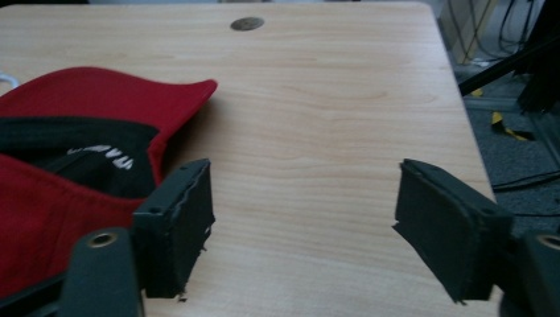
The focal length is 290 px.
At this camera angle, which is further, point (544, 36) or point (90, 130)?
point (544, 36)

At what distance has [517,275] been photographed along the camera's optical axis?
0.061 meters

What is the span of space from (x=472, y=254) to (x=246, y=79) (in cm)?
26.9

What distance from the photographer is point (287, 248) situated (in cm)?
16.8

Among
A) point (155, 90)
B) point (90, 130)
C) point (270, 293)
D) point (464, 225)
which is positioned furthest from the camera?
point (155, 90)

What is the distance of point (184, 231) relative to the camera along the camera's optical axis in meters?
0.074

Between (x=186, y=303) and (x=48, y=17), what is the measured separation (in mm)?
608

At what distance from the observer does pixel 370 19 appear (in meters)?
0.383

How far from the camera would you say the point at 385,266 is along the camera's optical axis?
0.515 feet

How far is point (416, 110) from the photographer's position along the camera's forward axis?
0.243m

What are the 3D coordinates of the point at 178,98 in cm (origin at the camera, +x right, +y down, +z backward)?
(-9.1, -5.4, -26.1)

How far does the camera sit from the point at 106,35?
42.8 cm

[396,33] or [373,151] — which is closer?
[373,151]

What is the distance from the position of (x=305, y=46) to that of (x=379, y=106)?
137 millimetres

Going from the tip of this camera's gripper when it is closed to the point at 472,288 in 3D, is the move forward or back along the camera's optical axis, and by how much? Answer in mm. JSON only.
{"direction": "back", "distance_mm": 43}

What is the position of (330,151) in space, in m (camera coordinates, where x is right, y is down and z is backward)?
(0.039, -0.005, -0.219)

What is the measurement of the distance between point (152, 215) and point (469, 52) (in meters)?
1.536

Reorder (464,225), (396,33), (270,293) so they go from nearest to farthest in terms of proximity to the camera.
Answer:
(464,225), (270,293), (396,33)

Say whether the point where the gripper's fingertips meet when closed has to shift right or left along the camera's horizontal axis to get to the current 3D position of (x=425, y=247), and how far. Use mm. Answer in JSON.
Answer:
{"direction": "right", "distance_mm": 34}

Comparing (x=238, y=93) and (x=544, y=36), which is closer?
(x=238, y=93)

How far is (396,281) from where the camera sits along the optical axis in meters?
0.151

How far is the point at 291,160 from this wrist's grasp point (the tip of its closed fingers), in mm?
104

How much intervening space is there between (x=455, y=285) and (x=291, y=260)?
10.2cm

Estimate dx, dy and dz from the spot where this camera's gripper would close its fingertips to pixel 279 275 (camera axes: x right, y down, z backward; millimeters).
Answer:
(-9, 58, -46)

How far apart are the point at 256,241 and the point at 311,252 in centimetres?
3.3

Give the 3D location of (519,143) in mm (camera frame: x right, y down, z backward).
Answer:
(828, -51, -981)

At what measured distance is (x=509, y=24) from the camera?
3.893 ft
